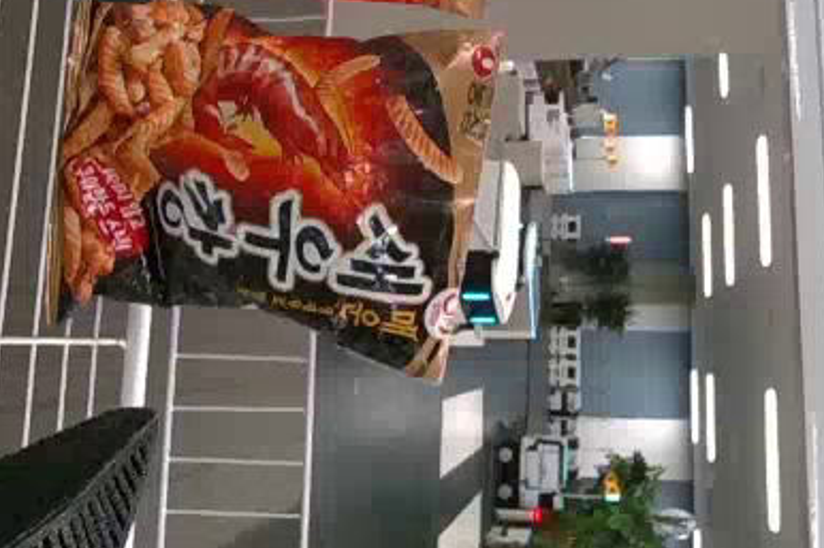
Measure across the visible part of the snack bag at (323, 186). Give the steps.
Real size ≈ 19.2 cm
Edges: (60, 149), (473, 208)
Size in pixels = sqrt((473 - 60)^2 + (208 - 149)^2) = 417 px
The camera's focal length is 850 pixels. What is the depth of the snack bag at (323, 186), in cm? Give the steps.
Depth = focal length * real size / size in pixels = 850 * 19.2 / 417 = 39.1 cm
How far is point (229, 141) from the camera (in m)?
0.38
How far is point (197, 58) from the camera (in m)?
0.40
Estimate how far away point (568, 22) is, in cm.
205.2
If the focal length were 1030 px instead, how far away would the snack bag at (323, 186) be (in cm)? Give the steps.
Depth = focal length * real size / size in pixels = 1030 * 19.2 / 417 = 47.4 cm
